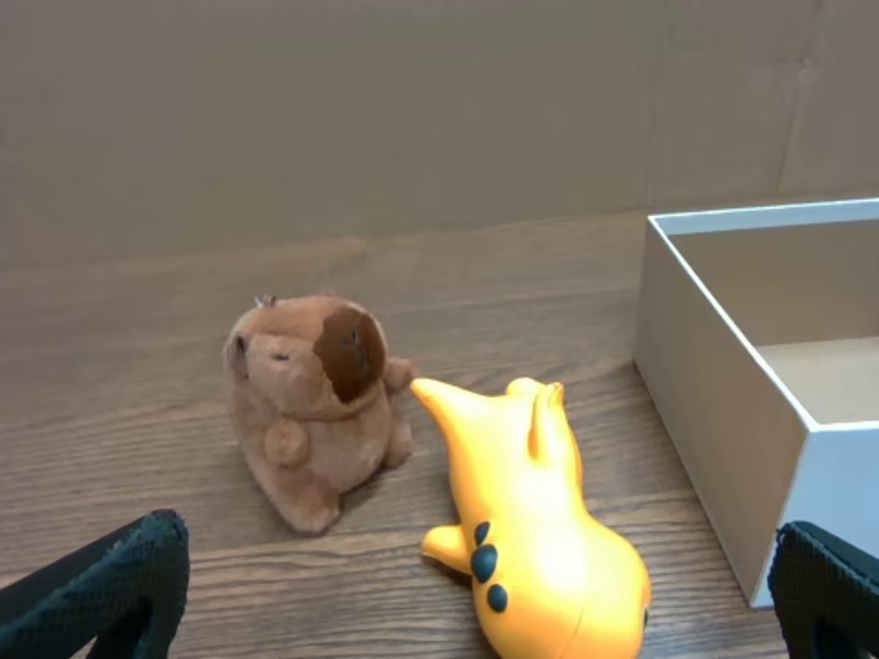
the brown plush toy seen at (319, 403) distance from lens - 26.2 cm
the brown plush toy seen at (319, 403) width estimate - 8.9 cm
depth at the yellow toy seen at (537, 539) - 21.2 cm
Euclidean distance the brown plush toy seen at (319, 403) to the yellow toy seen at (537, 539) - 11.2 cm
